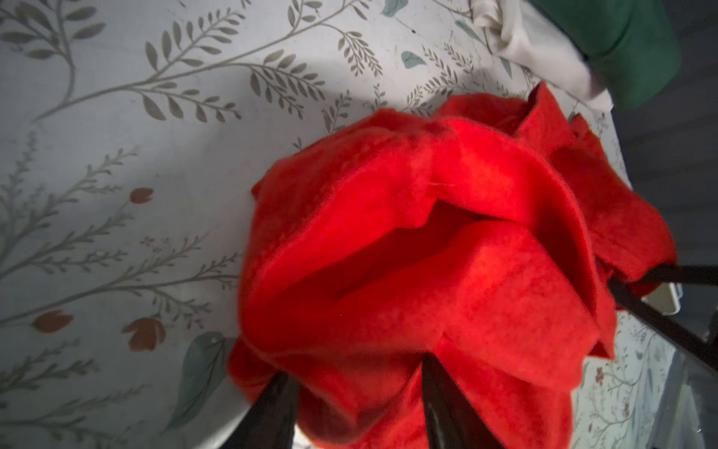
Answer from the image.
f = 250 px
Q: How far is the spot at (63,119) from me, looking through this camera?
A: 8.5cm
Q: What's the depth to the soft white t-shirt at (536,49)?
A: 21.6cm
Q: Do you think the spot at (250,217) or the spot at (419,381) is closer to the camera?
A: the spot at (419,381)
Q: distance from the spot at (419,381) to the soft white t-shirt at (536,49)?
A: 26.5cm
Q: is the spot at (227,305) further away than 6cm from cam
Reply YES or NO.
A: YES
